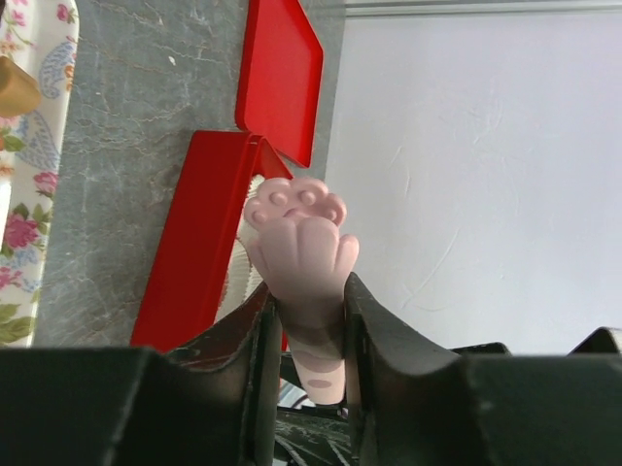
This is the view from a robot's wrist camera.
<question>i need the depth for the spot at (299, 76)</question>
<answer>56.6 centimeters</answer>
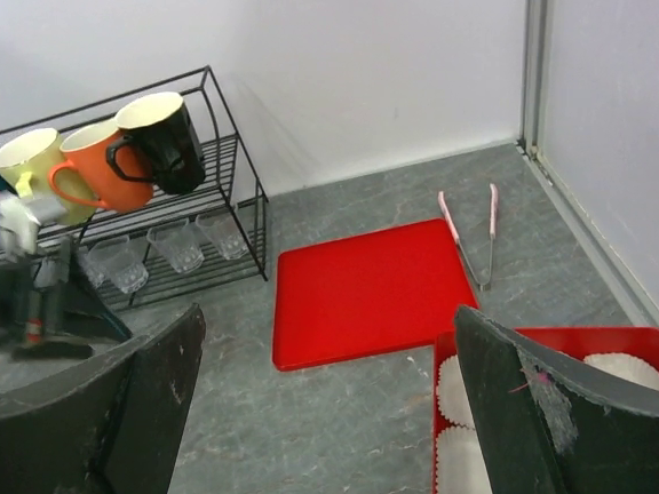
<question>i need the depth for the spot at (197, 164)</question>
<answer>57.3 centimeters</answer>
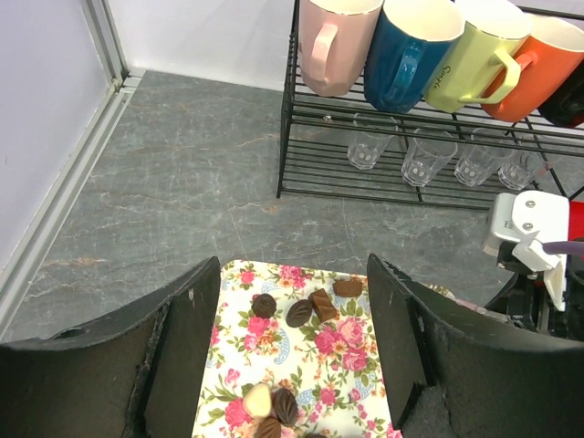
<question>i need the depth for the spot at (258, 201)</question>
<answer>50.8 centimeters</answer>
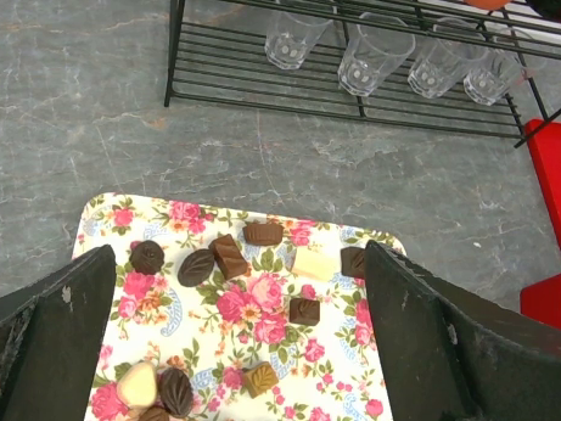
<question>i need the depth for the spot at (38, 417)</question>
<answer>9.0 centimeters</answer>
